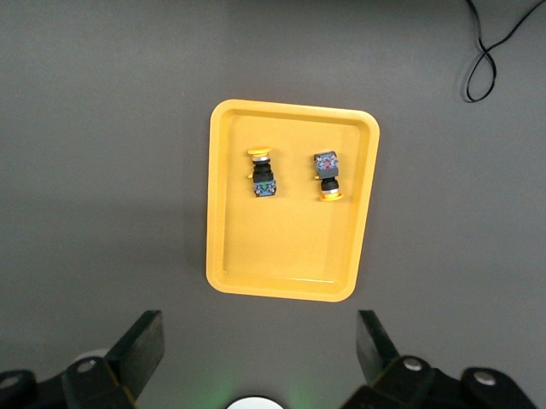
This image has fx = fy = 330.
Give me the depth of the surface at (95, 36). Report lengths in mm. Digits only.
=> 514
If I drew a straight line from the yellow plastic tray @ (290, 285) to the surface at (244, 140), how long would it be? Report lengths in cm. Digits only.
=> 27.5
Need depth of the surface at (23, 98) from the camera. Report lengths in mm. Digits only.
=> 543
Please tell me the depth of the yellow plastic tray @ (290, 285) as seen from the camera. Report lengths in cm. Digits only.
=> 60.7
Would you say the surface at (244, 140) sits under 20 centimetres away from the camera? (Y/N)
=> N
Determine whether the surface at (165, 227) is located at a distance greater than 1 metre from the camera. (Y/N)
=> N
